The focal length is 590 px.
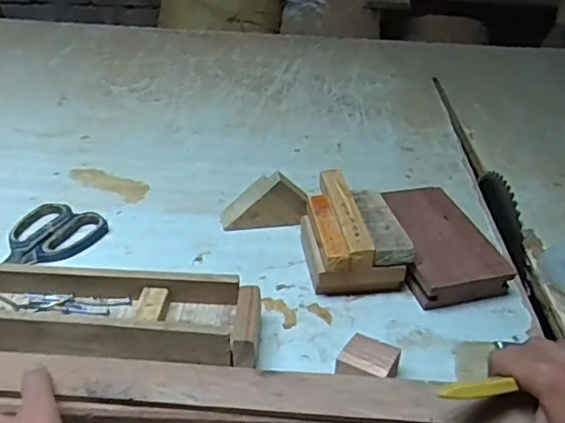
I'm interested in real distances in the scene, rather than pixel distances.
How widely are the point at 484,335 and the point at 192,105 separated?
1.928ft

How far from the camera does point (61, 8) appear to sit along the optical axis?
6.565 feet

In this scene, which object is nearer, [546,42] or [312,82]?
[312,82]

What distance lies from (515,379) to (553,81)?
0.90m

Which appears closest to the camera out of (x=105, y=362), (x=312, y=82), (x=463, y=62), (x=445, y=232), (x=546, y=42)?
(x=105, y=362)

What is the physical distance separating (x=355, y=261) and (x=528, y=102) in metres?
0.64

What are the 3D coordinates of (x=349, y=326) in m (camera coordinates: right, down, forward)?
(0.062, 0.106, 0.544)

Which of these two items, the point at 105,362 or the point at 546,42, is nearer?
the point at 105,362

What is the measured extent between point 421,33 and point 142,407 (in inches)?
70.34

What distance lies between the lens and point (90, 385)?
411 mm

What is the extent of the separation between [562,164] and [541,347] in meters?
0.50

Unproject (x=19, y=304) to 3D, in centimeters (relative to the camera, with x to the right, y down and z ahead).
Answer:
(-22.9, 8.1, 52.0)

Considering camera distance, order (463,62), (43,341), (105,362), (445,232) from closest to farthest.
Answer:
(105,362)
(43,341)
(445,232)
(463,62)

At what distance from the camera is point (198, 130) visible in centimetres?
85.8

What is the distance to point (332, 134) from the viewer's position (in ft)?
2.89

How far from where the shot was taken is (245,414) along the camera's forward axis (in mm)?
402

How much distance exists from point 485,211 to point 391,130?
0.758ft

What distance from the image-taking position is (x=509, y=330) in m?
0.54

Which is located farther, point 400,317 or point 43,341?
point 400,317

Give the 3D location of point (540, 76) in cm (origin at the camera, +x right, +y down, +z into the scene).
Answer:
(50.2, -26.3, 114.7)

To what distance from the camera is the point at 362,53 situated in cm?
119.2

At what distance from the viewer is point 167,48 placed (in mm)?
1137

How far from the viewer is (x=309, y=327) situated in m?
0.54
